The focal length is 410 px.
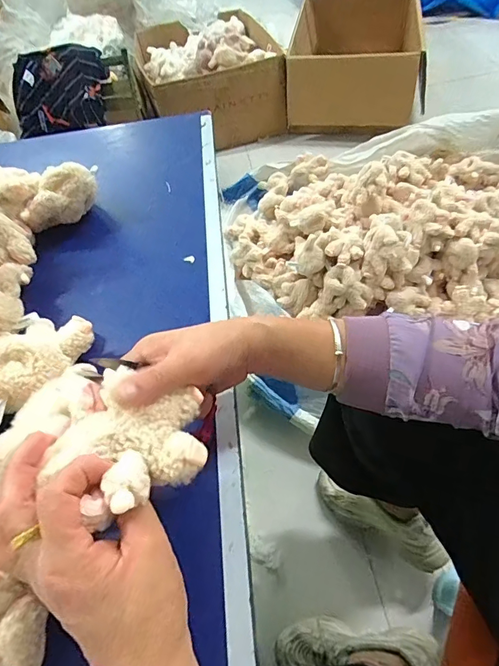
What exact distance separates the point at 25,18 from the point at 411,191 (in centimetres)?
160.3

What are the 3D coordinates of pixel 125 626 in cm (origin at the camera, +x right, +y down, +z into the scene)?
(-6.6, 15.5, 23.3)

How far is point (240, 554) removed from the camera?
1.097 feet

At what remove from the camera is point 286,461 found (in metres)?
0.908

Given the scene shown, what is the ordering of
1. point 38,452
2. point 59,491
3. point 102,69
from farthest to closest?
point 102,69 > point 38,452 > point 59,491

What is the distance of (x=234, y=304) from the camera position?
41.65 inches

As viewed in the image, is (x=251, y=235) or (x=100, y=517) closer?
(x=100, y=517)

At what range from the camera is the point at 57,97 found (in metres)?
1.131

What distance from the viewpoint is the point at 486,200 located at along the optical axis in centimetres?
105.2

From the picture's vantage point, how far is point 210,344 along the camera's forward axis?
319 mm

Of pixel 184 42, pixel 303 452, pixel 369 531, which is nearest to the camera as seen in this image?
pixel 369 531

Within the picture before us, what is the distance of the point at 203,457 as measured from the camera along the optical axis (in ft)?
0.938

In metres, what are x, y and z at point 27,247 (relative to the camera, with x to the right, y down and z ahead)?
(-0.262, -0.102, 0.493)

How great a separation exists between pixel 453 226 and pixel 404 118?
3.580 ft

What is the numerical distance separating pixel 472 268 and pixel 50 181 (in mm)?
929

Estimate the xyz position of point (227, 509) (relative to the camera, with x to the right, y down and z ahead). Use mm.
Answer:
(-17, 146, 356)

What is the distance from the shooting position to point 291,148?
5.035 feet

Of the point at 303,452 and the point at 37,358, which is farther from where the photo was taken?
the point at 303,452

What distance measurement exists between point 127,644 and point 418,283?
3.149 feet

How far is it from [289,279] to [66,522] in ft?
2.902

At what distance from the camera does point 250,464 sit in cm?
90.6

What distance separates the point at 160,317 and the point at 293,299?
24.44 inches

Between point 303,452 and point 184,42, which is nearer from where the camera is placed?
point 303,452
